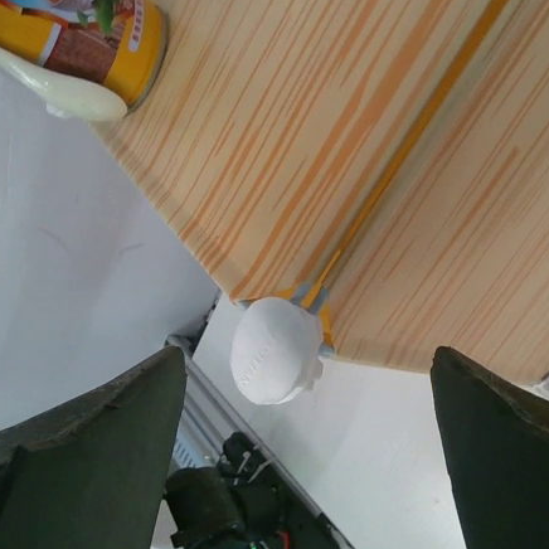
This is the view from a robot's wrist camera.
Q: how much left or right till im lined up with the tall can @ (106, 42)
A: 9.5 centimetres left.
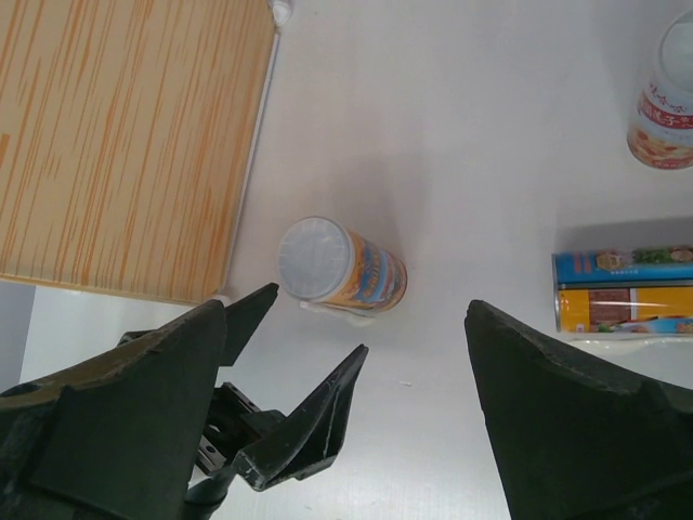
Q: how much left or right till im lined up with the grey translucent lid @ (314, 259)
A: 2.4 centimetres left.
